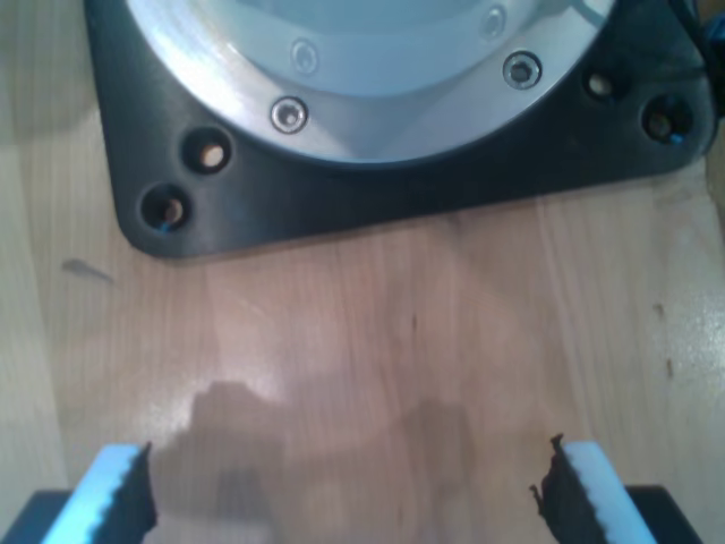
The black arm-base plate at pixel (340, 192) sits 172 millimeters from the camera.
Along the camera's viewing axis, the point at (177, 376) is 174 millimeters out.
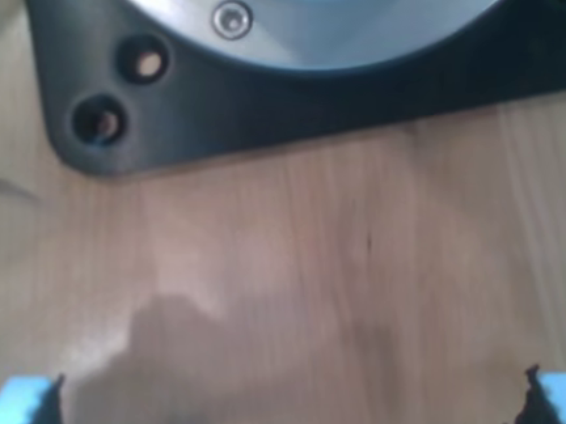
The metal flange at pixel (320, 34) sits 162 millimeters from the camera.
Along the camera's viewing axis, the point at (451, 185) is 184 millimeters out.
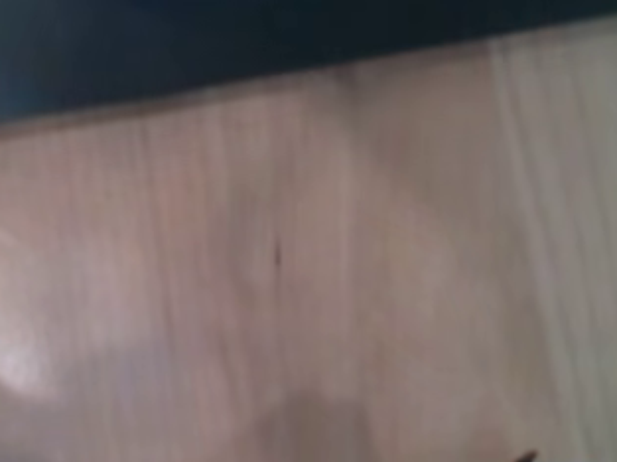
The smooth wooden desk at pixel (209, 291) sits 174 millimeters from the camera.
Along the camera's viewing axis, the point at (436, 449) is 176 millimeters out.
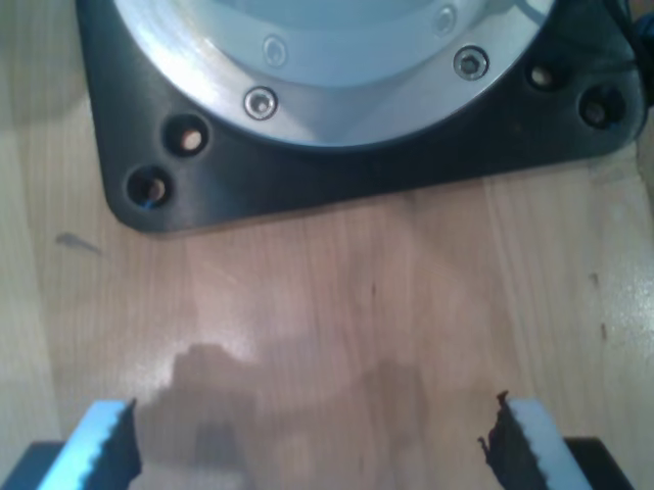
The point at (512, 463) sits 115 millimeters from the camera.
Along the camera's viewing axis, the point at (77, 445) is 110 millimeters out.
